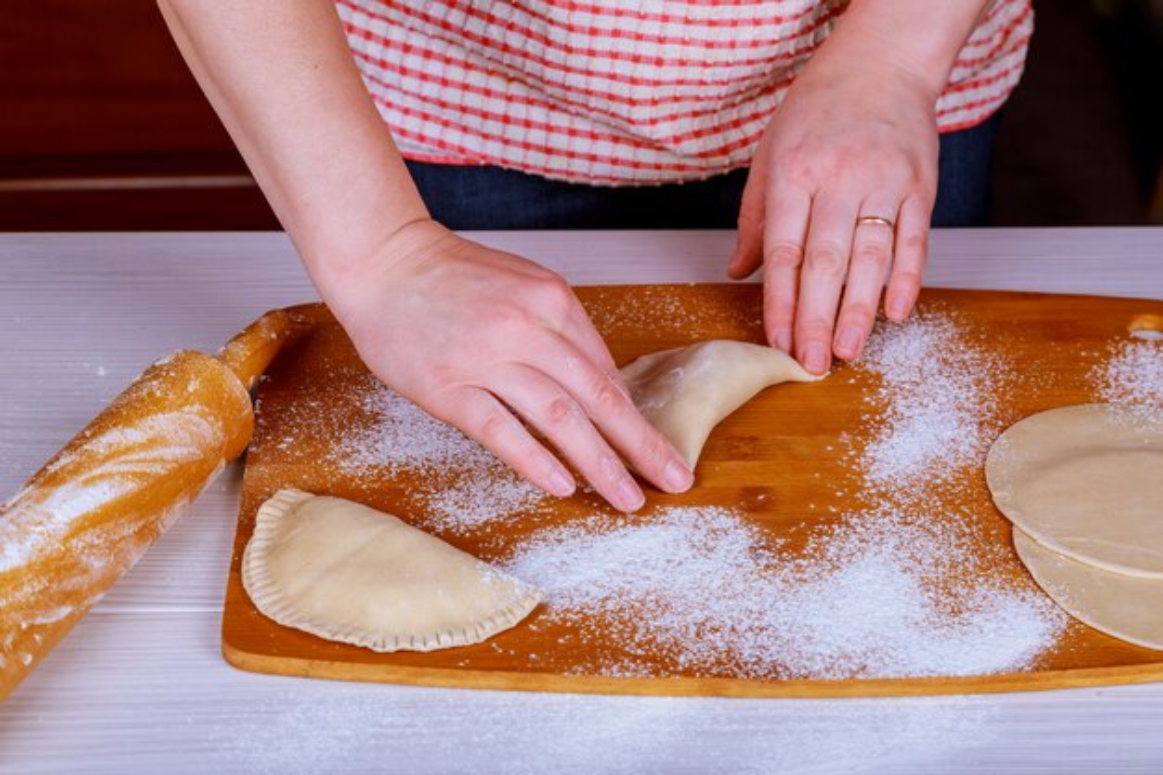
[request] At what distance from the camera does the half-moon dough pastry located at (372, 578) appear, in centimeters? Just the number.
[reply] 92.3
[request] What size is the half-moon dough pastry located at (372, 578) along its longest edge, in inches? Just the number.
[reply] 5.1
